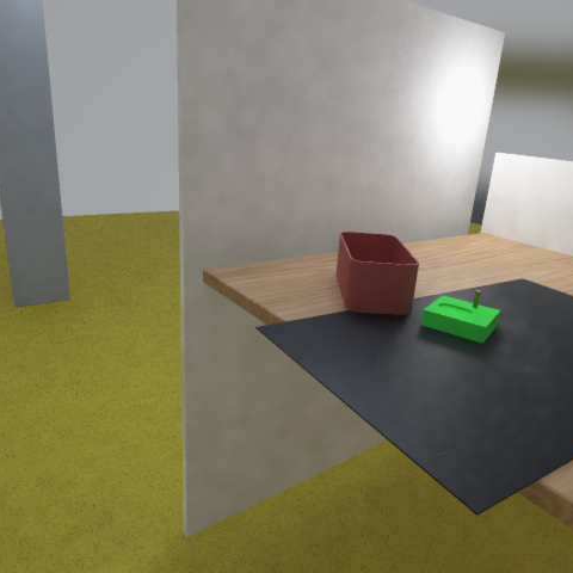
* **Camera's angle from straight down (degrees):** 71 degrees
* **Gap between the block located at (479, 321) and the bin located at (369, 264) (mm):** 33 mm
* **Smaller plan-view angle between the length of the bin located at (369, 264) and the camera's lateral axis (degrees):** 90 degrees
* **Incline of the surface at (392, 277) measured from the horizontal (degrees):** 90 degrees
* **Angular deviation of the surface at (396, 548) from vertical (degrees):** 90 degrees
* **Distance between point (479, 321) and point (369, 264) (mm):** 193 mm
